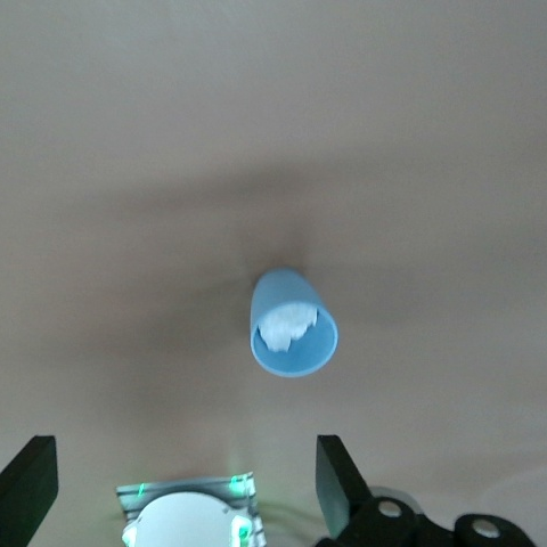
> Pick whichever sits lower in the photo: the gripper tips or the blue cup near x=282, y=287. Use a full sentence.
The gripper tips are lower in the photo.
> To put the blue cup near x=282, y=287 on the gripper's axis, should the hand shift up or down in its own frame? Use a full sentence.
In the gripper's frame, pointing straight at the blue cup near x=282, y=287 requires the gripper to move up.
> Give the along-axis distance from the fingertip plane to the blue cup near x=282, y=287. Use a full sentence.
Depth-wise, along the approach, the blue cup near x=282, y=287 lies in front of the fingers by 0.272 m.
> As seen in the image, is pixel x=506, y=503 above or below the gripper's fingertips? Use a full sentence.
Pixel x=506, y=503 appears below the gripper's fingertips in the image.
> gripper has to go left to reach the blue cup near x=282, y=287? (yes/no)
no
